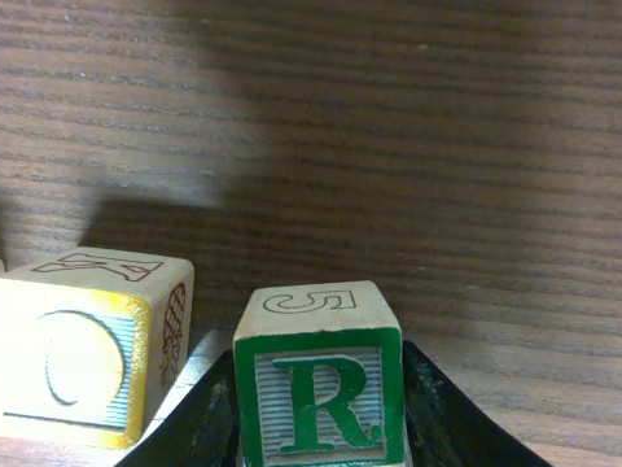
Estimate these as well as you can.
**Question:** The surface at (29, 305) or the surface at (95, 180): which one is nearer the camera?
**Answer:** the surface at (29, 305)

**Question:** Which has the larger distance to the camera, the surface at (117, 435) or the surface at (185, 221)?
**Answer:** the surface at (185, 221)

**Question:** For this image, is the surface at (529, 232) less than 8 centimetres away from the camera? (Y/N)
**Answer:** N

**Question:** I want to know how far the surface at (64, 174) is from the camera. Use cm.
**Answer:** ~9.9 centimetres

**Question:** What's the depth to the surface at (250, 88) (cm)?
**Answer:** ~9.7 centimetres

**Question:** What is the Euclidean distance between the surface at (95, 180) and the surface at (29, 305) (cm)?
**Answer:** ~3.7 centimetres

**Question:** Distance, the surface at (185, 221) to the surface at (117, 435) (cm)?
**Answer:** ~4.7 centimetres

